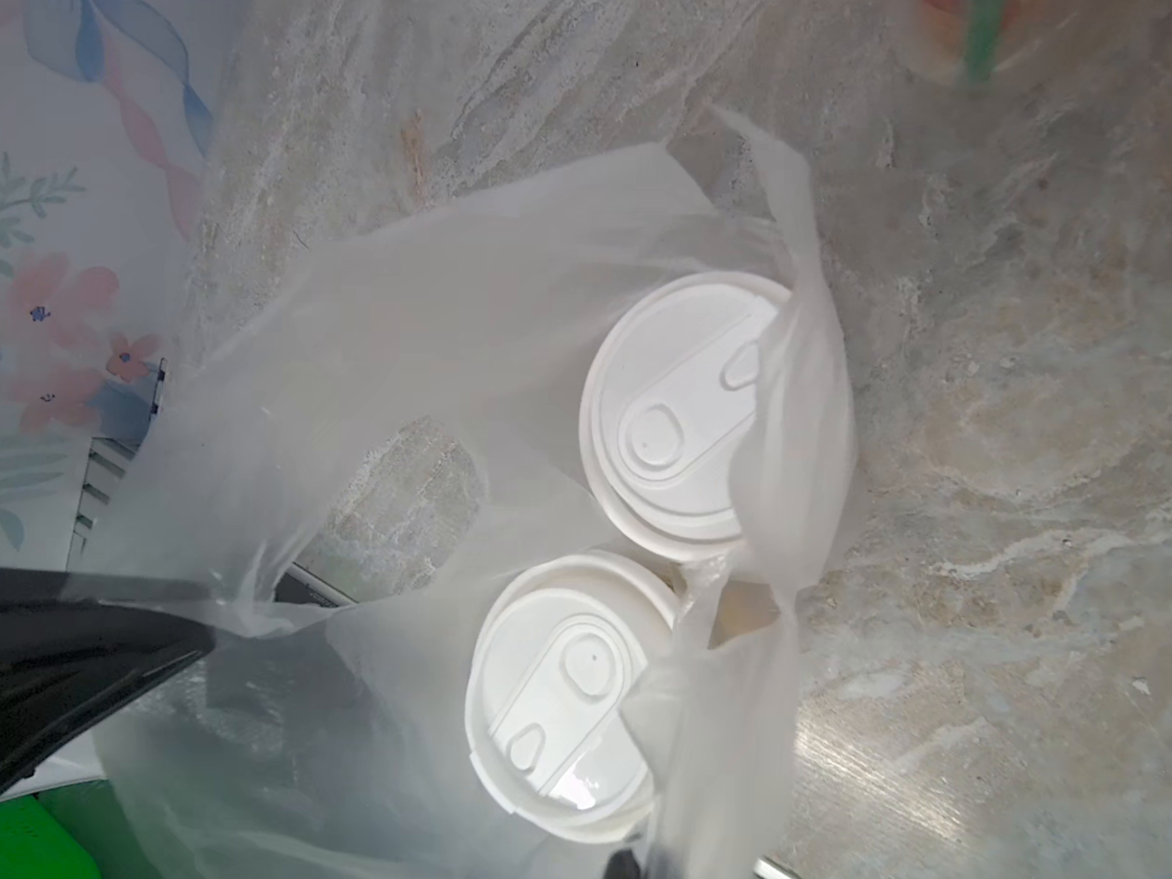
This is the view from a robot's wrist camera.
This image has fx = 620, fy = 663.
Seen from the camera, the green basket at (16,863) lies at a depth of 54cm.
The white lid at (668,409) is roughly 6cm across.
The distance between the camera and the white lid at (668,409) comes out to 20cm.
